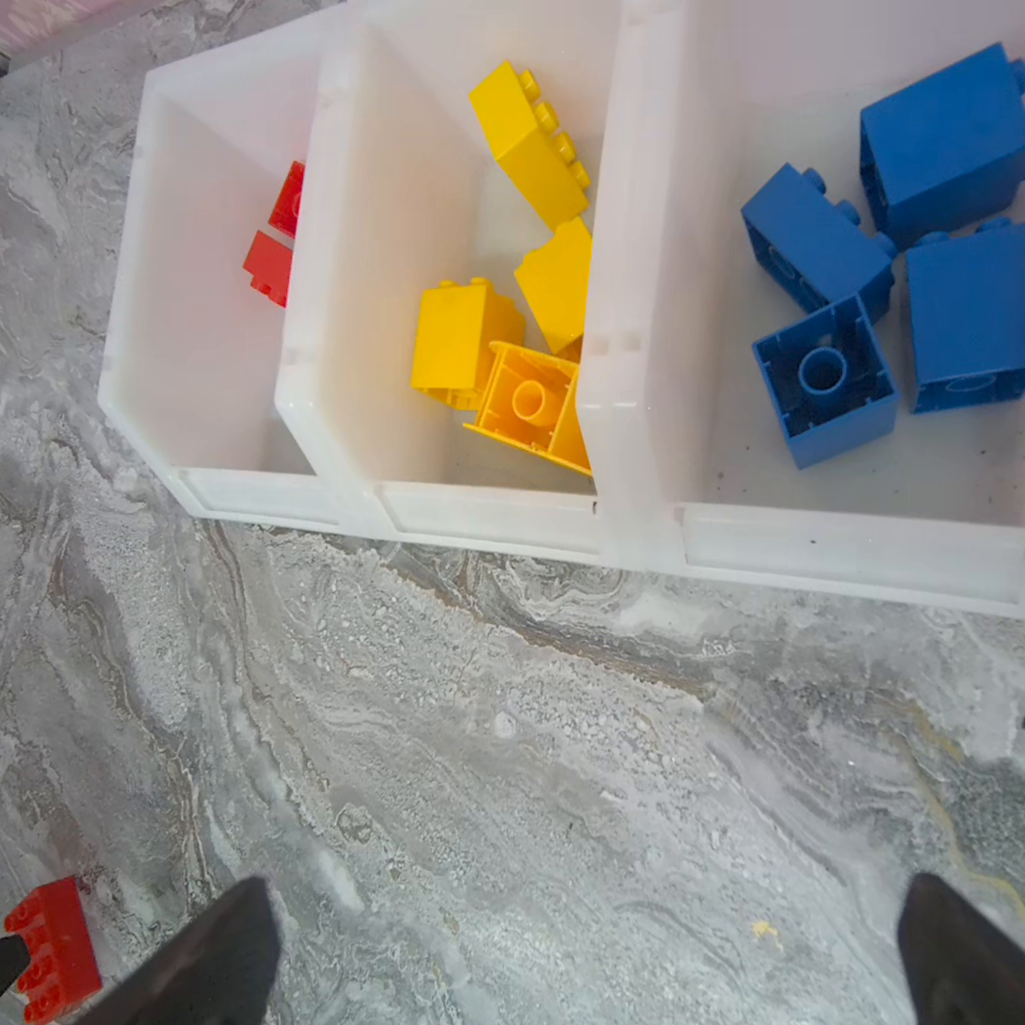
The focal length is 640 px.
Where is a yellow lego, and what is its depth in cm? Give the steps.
Location: (536, 154)
Opposite edges: (499, 164), (558, 128)
Size in the image = √((558 - 499)² + (164 - 128)²) = 69 px
Actual size ≈ 2.6 cm
Depth = focal length × actual size / size in the image = 640 × 2.6 / 69 = 24.1 cm
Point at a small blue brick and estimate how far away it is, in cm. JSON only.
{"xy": [950, 138], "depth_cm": 18.3}
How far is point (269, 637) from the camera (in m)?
0.330
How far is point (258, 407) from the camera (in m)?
0.330
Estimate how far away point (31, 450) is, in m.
0.442
